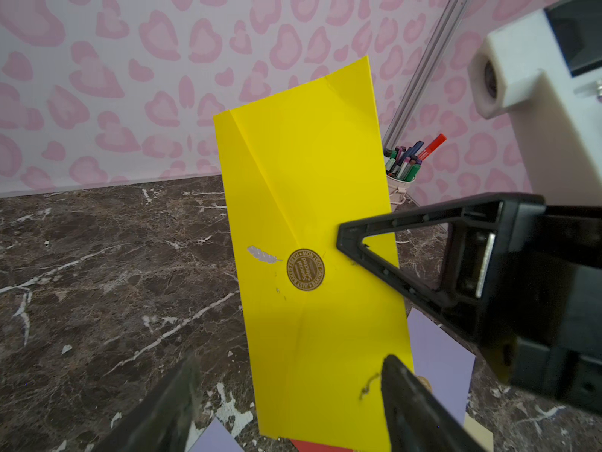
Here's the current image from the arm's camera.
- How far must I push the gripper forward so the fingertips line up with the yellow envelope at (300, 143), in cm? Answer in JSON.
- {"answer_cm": 8.9}
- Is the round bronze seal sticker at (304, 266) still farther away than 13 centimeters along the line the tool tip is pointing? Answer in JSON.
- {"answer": false}
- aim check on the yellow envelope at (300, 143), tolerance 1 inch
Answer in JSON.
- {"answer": false}
